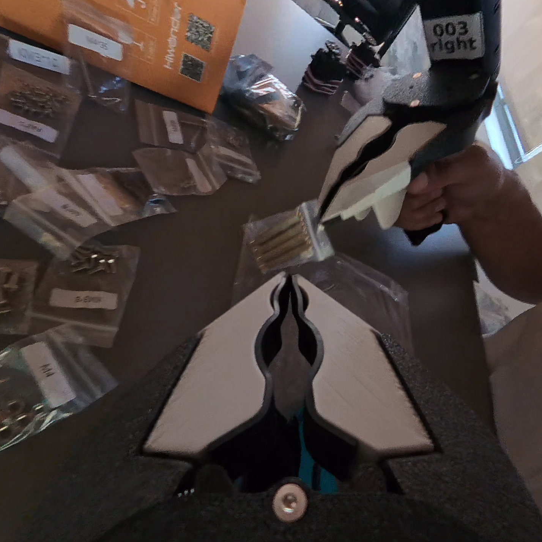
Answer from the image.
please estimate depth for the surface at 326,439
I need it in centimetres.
approx. 6.6 centimeters
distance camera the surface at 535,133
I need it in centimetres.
approx. 226.1 centimeters
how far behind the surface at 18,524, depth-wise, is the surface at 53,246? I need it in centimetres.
approx. 5.1 centimeters
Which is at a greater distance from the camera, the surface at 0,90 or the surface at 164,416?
the surface at 0,90
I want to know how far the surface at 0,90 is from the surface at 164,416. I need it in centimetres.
approx. 24.2 centimeters
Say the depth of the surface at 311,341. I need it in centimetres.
approx. 9.8 centimeters
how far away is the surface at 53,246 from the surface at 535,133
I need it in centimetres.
approx. 312.2 centimeters
